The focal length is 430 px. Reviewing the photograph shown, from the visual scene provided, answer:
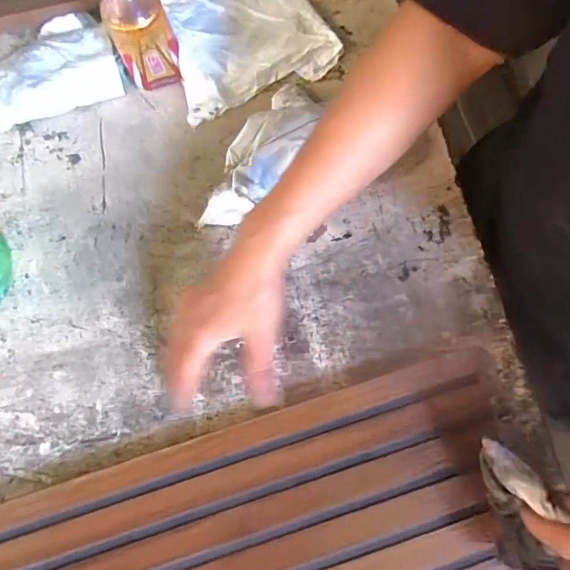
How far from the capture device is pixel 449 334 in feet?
1.351

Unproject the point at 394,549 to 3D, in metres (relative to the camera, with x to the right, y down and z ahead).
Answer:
(0.088, 0.211, 0.362)

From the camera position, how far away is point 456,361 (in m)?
0.404

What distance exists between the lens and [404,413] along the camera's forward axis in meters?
0.386

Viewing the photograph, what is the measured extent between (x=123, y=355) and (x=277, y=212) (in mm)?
215

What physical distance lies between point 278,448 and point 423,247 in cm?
23.3

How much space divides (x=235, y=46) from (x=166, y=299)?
0.937 feet

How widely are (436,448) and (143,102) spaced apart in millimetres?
458

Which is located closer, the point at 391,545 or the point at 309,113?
the point at 391,545

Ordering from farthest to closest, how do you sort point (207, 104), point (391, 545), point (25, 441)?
point (207, 104), point (25, 441), point (391, 545)

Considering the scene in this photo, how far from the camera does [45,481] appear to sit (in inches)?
15.51

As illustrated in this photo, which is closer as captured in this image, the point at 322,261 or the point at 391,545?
the point at 391,545

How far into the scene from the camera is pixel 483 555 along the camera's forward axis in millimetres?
363

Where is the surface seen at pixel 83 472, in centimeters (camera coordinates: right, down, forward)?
(-18.0, 16.5, 39.4)

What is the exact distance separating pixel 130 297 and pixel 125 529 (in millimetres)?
199

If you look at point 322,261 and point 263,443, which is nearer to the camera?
point 263,443

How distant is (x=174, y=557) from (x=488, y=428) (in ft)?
0.941

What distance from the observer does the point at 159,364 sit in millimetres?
410

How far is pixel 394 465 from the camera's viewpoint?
0.375 metres

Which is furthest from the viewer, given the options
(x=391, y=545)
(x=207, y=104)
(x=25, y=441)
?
(x=207, y=104)

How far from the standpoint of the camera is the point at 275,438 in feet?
1.256

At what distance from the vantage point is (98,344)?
41.5cm

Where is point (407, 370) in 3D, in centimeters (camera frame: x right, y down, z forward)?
(11.2, 7.7, 40.2)
